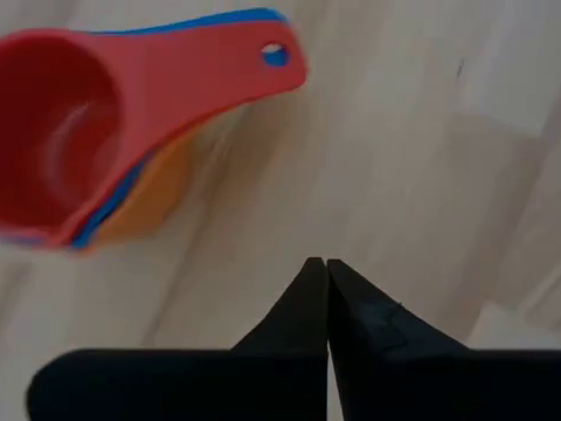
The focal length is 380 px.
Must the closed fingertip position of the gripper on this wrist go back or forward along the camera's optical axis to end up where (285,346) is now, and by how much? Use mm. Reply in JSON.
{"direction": "back", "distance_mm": 50}

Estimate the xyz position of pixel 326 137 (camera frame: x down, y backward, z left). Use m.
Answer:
(-0.035, -0.184, -0.023)

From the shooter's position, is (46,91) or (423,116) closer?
(46,91)

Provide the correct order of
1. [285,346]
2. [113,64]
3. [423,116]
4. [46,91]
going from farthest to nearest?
[423,116]
[46,91]
[113,64]
[285,346]

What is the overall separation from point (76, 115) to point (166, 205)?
55 millimetres

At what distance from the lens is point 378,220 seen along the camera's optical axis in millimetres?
178

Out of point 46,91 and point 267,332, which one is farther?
point 46,91

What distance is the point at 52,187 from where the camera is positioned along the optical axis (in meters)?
0.164

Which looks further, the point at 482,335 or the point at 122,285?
the point at 122,285

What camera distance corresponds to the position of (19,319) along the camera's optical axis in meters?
0.197

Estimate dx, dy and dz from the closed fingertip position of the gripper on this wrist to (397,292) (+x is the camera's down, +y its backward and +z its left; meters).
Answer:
(0.018, -0.065, -0.040)

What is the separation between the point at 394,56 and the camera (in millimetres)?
183

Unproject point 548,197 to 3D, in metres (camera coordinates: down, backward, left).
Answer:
(-0.006, -0.168, -0.124)

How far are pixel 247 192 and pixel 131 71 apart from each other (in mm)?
76

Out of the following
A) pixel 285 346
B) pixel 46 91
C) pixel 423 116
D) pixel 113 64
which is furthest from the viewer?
pixel 423 116

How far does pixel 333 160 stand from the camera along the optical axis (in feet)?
0.599

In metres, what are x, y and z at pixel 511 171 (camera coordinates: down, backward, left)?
(-0.018, -0.171, -0.108)

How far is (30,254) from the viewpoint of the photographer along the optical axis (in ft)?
0.653

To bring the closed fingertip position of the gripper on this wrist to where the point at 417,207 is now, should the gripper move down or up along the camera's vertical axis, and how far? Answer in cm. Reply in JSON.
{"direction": "up", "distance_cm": 2.2}

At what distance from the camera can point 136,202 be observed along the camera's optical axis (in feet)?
0.543

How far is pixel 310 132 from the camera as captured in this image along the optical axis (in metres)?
0.185

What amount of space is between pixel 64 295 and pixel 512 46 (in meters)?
0.252

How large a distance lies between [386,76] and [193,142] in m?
0.100

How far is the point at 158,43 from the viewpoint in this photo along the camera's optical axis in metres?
0.134

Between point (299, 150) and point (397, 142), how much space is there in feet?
0.155

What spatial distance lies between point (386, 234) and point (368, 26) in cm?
10.3

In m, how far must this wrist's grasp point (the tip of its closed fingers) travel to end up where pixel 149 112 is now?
0.082
